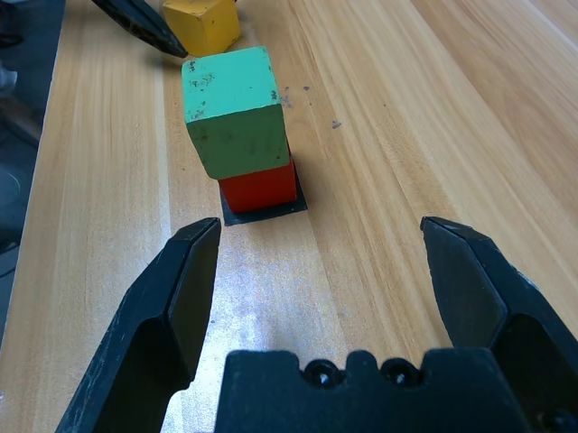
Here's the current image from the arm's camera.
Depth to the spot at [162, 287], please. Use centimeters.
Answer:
about 8.6 cm
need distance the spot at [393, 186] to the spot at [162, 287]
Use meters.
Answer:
about 0.154 m
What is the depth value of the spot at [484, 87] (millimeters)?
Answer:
about 238 mm
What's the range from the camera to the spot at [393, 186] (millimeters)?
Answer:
about 204 mm
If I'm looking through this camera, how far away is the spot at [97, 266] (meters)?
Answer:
about 0.196 m
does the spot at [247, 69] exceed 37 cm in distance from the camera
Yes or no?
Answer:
no
